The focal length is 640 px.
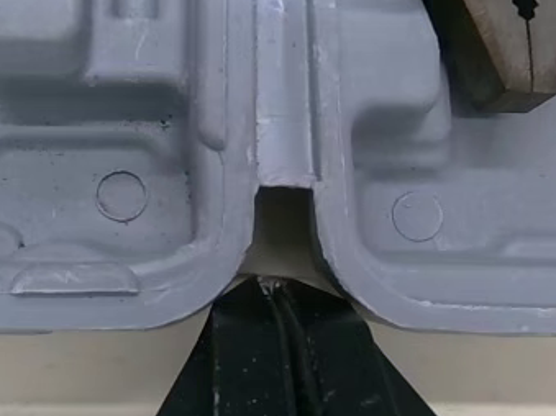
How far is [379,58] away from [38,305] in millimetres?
59

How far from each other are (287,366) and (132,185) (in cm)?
4.0

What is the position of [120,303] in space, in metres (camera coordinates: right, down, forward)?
(-0.019, 0.012, 0.077)

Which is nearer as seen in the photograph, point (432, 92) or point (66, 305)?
point (66, 305)

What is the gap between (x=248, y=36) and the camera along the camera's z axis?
9.2 cm

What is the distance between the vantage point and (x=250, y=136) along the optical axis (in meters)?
0.09

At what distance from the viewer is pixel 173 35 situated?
96 millimetres

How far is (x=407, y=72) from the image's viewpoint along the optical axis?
0.10m

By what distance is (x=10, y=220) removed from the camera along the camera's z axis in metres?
0.09

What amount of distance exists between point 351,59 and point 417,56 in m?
0.01

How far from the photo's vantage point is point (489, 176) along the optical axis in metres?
0.11

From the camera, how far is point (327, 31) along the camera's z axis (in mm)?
93

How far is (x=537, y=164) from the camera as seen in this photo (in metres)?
0.11

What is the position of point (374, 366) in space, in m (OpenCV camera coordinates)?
(0.011, 0.018, 0.074)

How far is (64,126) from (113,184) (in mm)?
12

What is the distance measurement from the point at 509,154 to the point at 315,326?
0.05 meters

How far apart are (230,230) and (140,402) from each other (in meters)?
0.03

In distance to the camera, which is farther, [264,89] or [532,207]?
[532,207]

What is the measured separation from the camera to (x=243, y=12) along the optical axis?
0.09 metres

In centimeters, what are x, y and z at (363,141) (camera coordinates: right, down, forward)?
(1.3, -1.0, 9.9)

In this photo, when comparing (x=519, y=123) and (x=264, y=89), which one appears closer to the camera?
(x=264, y=89)
